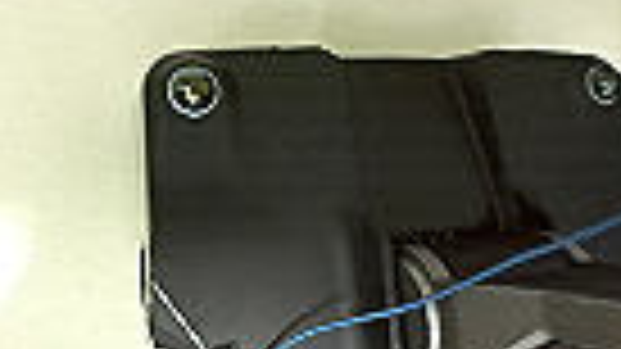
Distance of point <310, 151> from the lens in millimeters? 450
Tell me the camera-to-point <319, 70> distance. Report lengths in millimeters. 476
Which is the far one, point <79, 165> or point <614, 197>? point <79, 165>
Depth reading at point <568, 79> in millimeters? 563
